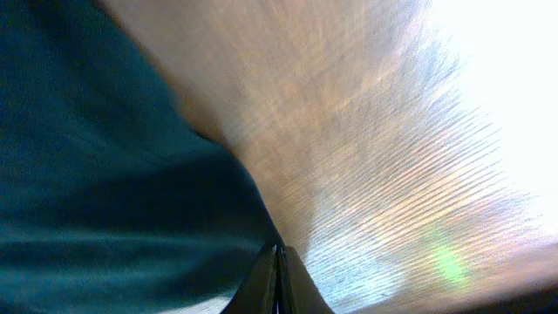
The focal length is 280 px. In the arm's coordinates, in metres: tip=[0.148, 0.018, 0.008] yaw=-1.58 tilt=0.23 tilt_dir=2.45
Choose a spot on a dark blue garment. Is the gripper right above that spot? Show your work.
Dark blue garment: pixel (136, 225)
Where the gripper would land: (284, 212)
Offset right in the image ≈ -0.065 m
Offset up in the image ≈ -0.013 m
Image right, in the arm's axes = (cos(yaw), sin(yaw)) = (cos(-1.58), sin(-1.58)) = (-0.009, -1.000)
Image up, in the arm's axes = (-sin(yaw), cos(yaw)) = (1.000, -0.009)
Move = offset right · image right + offset up · image up = -0.065 · (-0.009, -1.000) + (-0.013) · (1.000, -0.009) = (-0.012, 0.065) m
Goal = tip + move = (0.148, 0.018) + (-0.012, 0.065) = (0.136, 0.083) m
Length of the move = √((-0.012)² + 0.065²) = 0.066 m
Lined up (within 0.02 m)? 0.066 ≥ 0.02, so no
